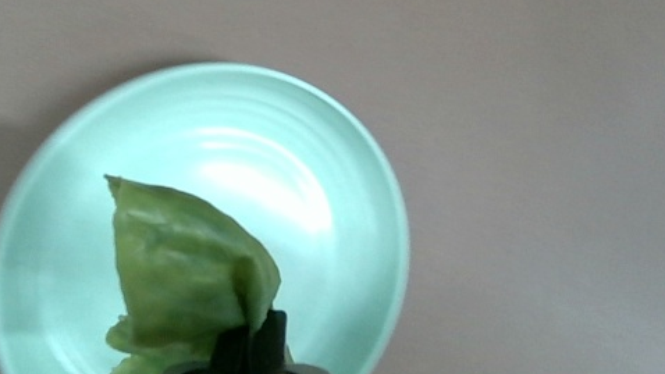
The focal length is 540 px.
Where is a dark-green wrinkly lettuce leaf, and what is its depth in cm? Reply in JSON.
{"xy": [180, 277], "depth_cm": 14.7}
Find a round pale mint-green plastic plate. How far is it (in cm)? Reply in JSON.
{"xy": [46, 232], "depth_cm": 21.9}
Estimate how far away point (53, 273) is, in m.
0.221
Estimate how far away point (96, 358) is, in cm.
22.6
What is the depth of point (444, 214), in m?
0.307
